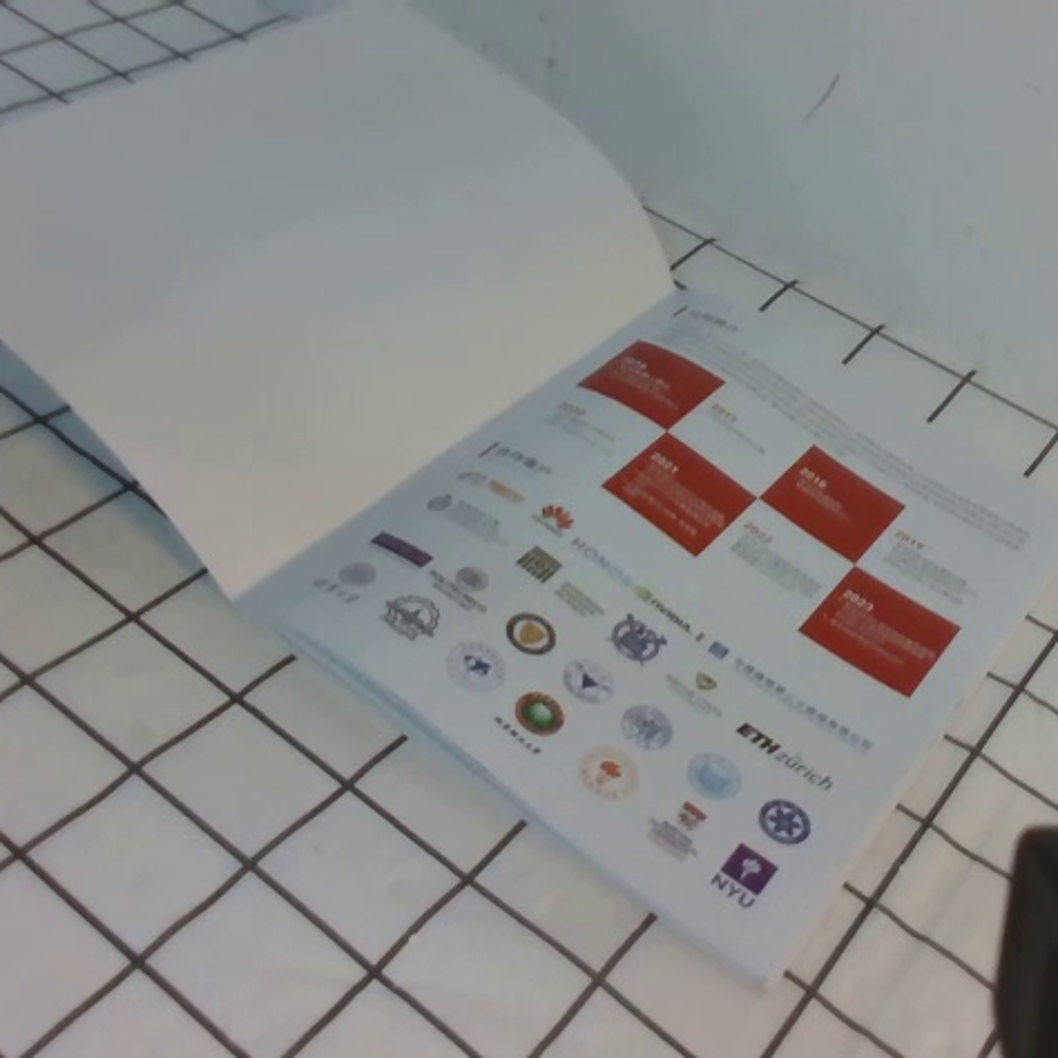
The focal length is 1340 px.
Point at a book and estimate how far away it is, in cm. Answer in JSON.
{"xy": [686, 606], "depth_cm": 48.6}
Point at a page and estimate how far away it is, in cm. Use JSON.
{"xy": [286, 268], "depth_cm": 51.9}
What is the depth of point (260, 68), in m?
0.592
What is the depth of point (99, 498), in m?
0.471
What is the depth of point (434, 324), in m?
0.545
